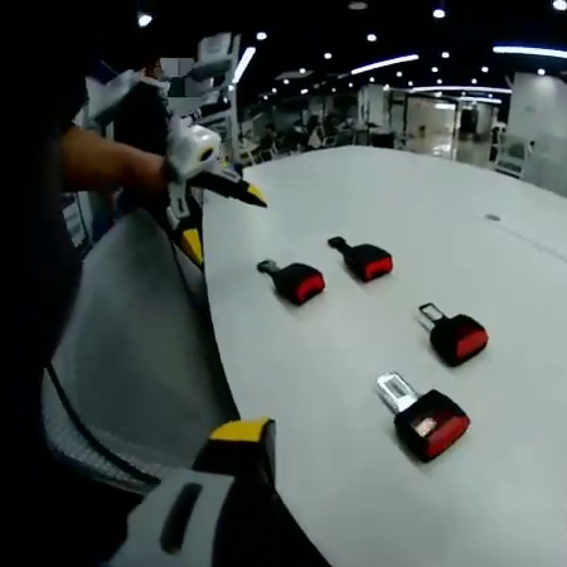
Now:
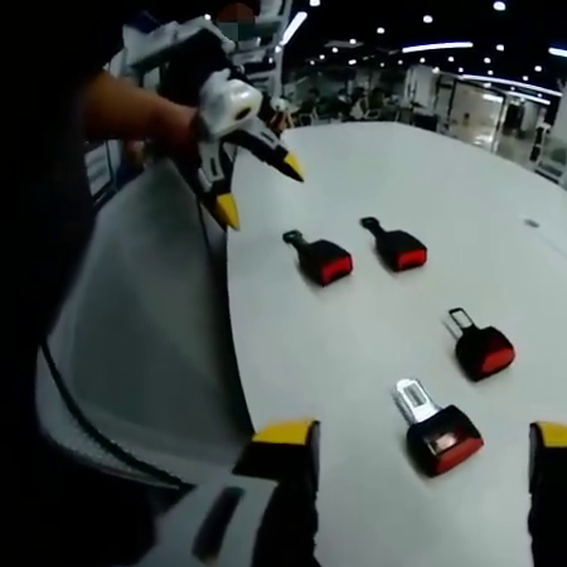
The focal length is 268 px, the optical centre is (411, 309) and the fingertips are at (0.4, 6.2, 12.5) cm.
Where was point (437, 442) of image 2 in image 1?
[421, 426]
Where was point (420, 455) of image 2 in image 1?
[410, 442]
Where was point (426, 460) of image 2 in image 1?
[417, 446]
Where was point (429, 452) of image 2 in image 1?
[418, 438]
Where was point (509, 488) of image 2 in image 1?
[506, 463]
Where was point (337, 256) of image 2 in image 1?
[308, 276]
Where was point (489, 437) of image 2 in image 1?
[476, 417]
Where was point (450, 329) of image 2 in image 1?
[422, 323]
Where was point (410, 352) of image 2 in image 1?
[387, 350]
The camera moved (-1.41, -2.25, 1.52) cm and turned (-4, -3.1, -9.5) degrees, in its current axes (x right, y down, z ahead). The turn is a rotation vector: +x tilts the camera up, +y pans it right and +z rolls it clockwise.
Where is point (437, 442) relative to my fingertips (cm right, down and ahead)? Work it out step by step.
In image 1: (421, 426)
Lens distortion: too large to triangulate
Depth ≈ 17.9 cm
Right of the camera ≈ 1.9 cm
Down from the camera ≈ 9.8 cm
From the fingertips = (right, down, depth) - fingertips = (1.9, 9.8, 17.9) - (0.4, 6.2, 12.5) = (1.5, 3.6, 5.4) cm
Between the fingers? no
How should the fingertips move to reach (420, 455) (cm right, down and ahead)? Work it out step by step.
In image 1: (410, 442)
Lens distortion: too large to triangulate
Depth ≈ 18.1 cm
Right of the camera ≈ 0.6 cm
Down from the camera ≈ 11.0 cm
From the fingertips = (right, down, depth) - fingertips = (0.6, 11.0, 18.1) - (0.4, 6.2, 12.5) = (0.2, 4.8, 5.6) cm
Between the fingers? no
